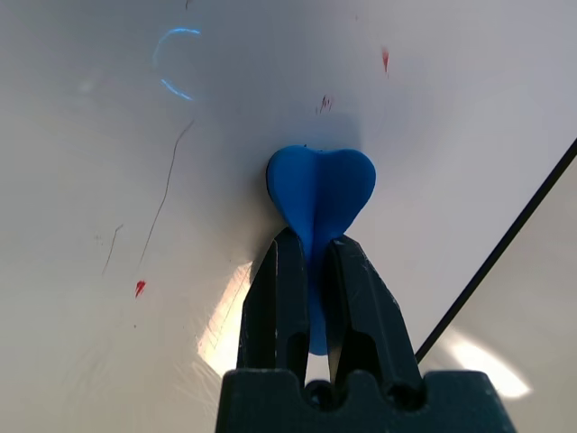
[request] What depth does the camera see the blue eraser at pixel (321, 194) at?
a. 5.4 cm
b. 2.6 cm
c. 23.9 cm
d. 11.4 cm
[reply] d
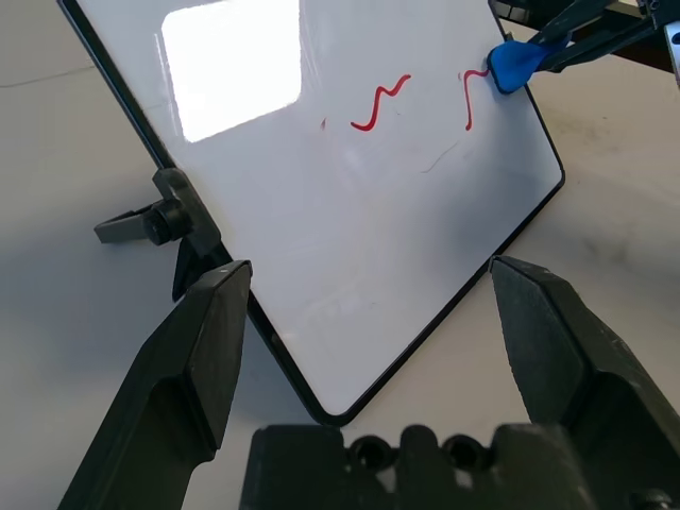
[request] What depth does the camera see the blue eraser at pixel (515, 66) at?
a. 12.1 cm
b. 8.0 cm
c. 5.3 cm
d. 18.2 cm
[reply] d
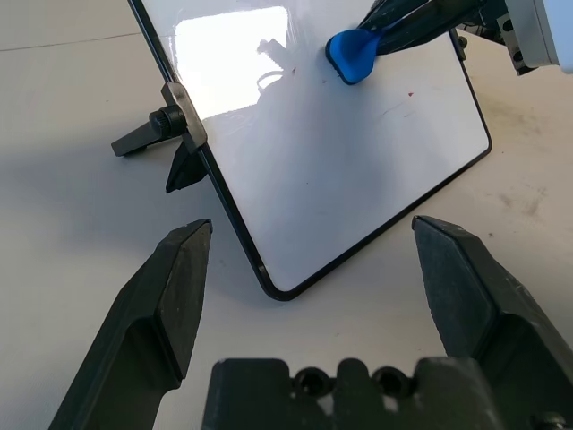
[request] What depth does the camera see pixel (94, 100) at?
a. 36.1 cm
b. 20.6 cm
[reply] b
